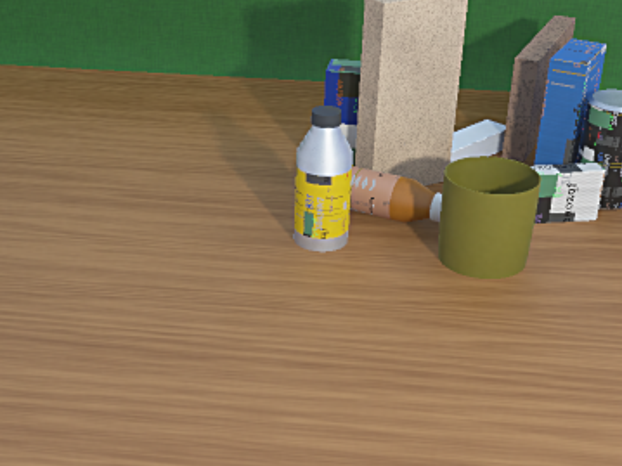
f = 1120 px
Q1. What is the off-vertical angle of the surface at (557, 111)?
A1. 0°

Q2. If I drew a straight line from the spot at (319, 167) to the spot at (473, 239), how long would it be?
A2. 17 centimeters

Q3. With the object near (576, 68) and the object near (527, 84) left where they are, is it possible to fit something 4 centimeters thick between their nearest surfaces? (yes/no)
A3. no

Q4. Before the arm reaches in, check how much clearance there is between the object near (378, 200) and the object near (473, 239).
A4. 2 centimeters

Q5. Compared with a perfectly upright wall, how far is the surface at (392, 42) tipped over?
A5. 0°

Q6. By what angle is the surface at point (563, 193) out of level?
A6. 90°

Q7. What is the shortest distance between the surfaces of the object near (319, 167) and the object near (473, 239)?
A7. 9 centimeters

